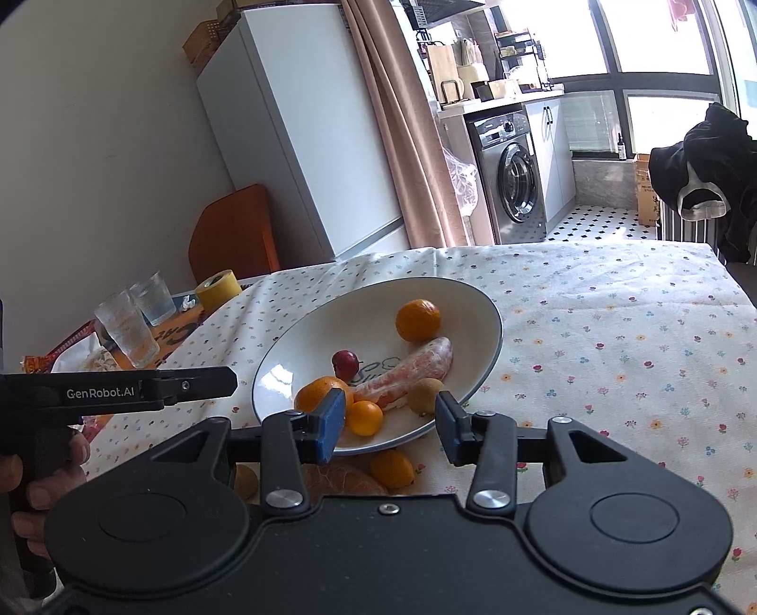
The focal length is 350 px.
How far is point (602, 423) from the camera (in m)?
0.188
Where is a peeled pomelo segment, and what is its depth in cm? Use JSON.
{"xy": [412, 374], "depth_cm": 25.1}
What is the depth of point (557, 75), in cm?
196.8
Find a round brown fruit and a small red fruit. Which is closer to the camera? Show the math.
Round brown fruit: pixel (425, 396), depth ~ 22.8 cm
Small red fruit: pixel (344, 363), depth ~ 29.3 cm
Compare the depths: 22.8 < 29.3
Closer: round brown fruit
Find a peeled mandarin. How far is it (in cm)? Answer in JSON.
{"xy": [341, 480], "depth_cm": 19.4}
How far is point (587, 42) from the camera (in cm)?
163.9
